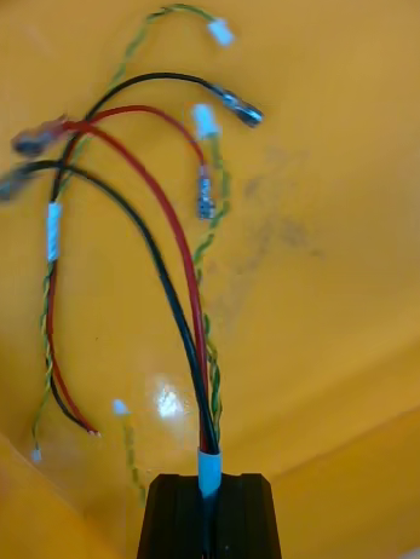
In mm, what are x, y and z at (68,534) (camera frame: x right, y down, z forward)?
(-72, 130, 248)

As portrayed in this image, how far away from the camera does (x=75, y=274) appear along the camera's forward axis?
0.650 ft

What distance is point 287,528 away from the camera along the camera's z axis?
0.801 feet

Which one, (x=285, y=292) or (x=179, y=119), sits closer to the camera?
(x=179, y=119)

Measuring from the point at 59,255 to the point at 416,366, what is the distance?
0.181m

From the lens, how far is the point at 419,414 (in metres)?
0.254

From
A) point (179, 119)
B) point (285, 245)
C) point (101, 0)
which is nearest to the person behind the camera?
point (101, 0)

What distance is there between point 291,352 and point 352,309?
0.036 meters

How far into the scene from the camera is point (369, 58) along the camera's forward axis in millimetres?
174

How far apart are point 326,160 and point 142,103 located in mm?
75

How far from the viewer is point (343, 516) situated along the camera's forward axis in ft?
0.774

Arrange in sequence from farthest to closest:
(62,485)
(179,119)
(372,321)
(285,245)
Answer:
(62,485)
(372,321)
(285,245)
(179,119)

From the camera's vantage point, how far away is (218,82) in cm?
17.1

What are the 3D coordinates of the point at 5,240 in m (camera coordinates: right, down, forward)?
(-0.081, -0.016, 0.188)

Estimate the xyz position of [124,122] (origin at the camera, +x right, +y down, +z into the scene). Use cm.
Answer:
(-3.2, -5.8, 17.4)

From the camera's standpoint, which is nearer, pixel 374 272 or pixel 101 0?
pixel 101 0

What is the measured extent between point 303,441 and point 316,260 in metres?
0.105

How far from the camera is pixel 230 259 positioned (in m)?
0.204

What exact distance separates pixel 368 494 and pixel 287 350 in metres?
0.083

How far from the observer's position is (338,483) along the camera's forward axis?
0.249 m

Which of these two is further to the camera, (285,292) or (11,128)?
(285,292)

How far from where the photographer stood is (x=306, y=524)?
0.242 metres

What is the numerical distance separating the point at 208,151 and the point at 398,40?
8.2 centimetres
